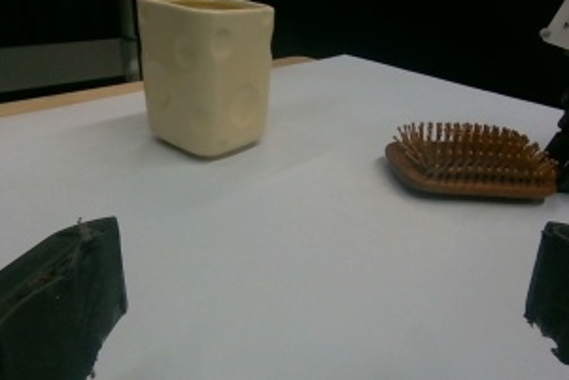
Which is nearer to the camera, would you say: the wooden hairbrush or the cup?
[A] the wooden hairbrush
[B] the cup
Answer: B
Compute the real length of the wooden hairbrush.
[A] 236 mm
[B] 418 mm
[C] 133 mm
Answer: C
